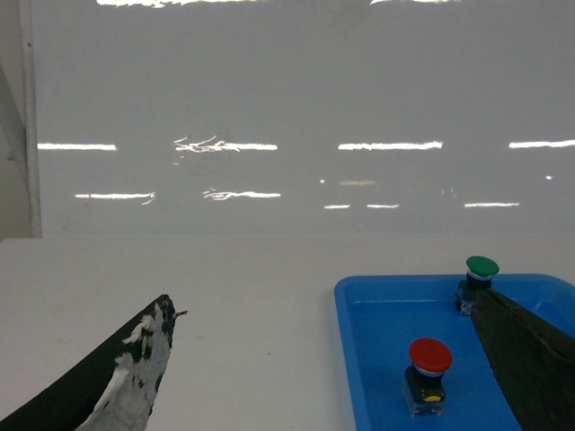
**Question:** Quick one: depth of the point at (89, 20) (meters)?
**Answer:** 0.625

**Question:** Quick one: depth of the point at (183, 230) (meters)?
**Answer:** 0.676

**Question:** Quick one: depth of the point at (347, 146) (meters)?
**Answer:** 0.659

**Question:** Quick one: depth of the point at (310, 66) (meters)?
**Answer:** 0.636

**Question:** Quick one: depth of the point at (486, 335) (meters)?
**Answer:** 0.099

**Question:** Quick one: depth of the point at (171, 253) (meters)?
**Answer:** 0.622

